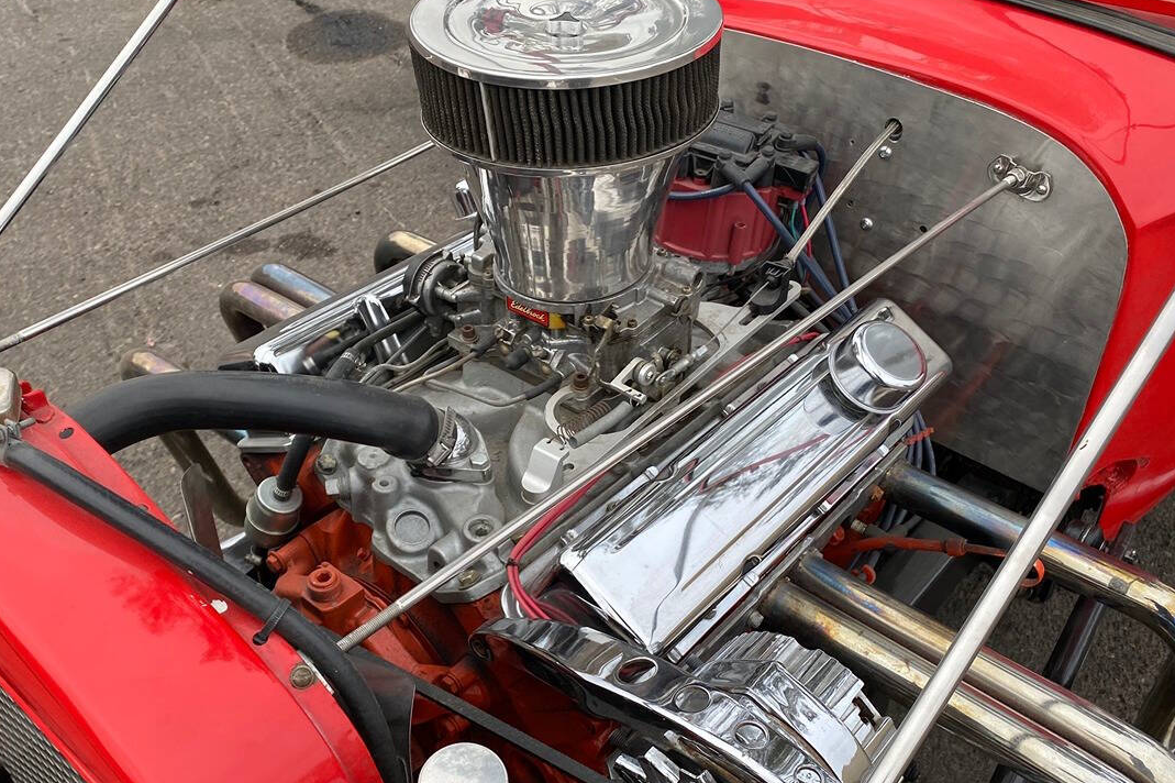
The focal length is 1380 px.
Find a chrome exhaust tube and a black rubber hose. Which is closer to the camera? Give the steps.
Chrome exhaust tube: pixel (1028, 759), depth: about 111.3 cm
Black rubber hose: pixel (220, 584), depth: about 96.2 cm
Compare the depths: 96.2 < 111.3
Answer: black rubber hose
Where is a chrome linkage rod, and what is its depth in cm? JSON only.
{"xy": [661, 423], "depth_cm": 113.5}
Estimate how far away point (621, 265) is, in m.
1.230
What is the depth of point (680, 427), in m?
1.291
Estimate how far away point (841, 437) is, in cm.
127.4
